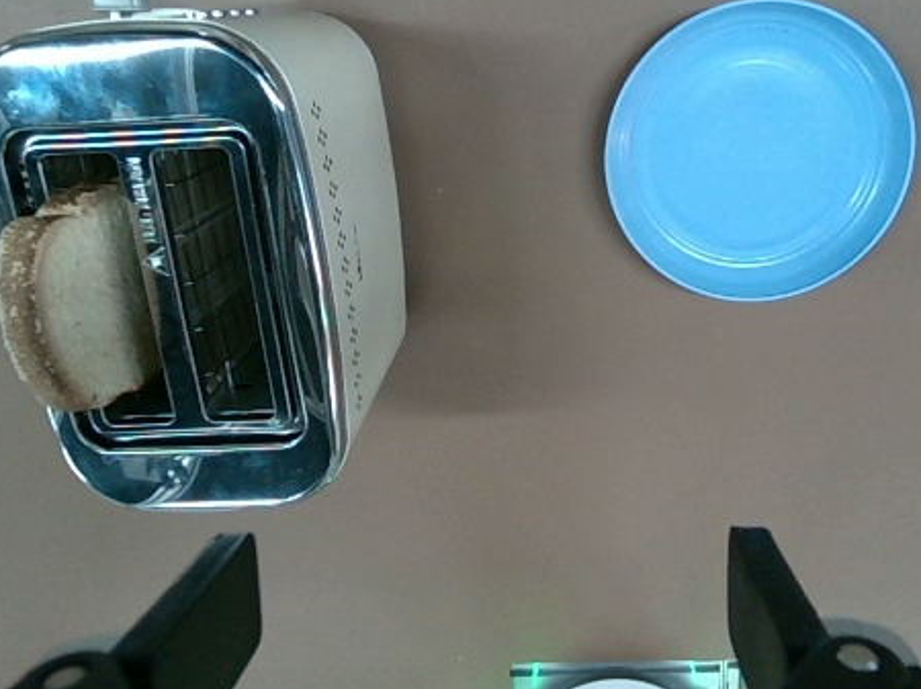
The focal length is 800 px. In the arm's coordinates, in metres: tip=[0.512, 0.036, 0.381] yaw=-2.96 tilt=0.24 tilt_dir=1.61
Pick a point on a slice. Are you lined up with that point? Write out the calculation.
Slice: at (66, 277)
Where the gripper would land: (553, 150)
Error right in the image ≈ -0.208 m
Error up in the image ≈ -0.010 m
Image right, in the arm's axes = (cos(yaw), sin(yaw)) = (cos(-2.96), sin(-2.96)) = (-0.984, -0.181)
Image up, in the arm's axes = (-sin(yaw), cos(yaw)) = (0.181, -0.984)
Move = error right × image right + error up × image up = -0.208 × (-0.984, -0.181) + (-0.010) × (0.181, -0.984) = (0.203, 0.047) m
Target = tip + move = (0.512, 0.036) + (0.203, 0.047) = (0.715, 0.083) m
Length of the move = √(0.203² + 0.047²) = 0.208 m
Lined up (within 0.02 m)? 0.208 ≥ 0.02, so no
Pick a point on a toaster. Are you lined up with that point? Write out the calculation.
Toaster: at (236, 123)
Where the gripper would land: (553, 150)
Error right in the image ≈ -0.134 m
Error up in the image ≈ 0.053 m
Image right, in the arm's axes = (cos(yaw), sin(yaw)) = (cos(-2.96), sin(-2.96)) = (-0.984, -0.181)
Image up, in the arm's axes = (-sin(yaw), cos(yaw)) = (0.181, -0.984)
Move = error right × image right + error up × image up = -0.134 × (-0.984, -0.181) + 0.053 × (0.181, -0.984) = (0.141, -0.028) m
Target = tip + move = (0.512, 0.036) + (0.141, -0.028) = (0.653, 0.008) m
Length of the move = √(0.141² + (-0.028)²) = 0.144 m
Lined up (within 0.02 m)? 0.144 ≥ 0.02, so no
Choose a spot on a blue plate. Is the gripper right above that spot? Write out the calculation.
Blue plate: at (762, 125)
Where the gripper would land: (553, 150)
Error right in the image ≈ 0.137 m
Error up in the image ≈ 0.016 m
Image right, in the arm's axes = (cos(yaw), sin(yaw)) = (cos(-2.96), sin(-2.96)) = (-0.984, -0.181)
Image up, in the arm's axes = (-sin(yaw), cos(yaw)) = (0.181, -0.984)
Move = error right × image right + error up × image up = 0.137 × (-0.984, -0.181) + 0.016 × (0.181, -0.984) = (-0.132, -0.041) m
Target = tip + move = (0.512, 0.036) + (-0.132, -0.041) = (0.380, -0.005) m
Length of the move = √((-0.132)² + (-0.041)²) = 0.138 m
Lined up (within 0.02 m)? 0.138 ≥ 0.02, so no
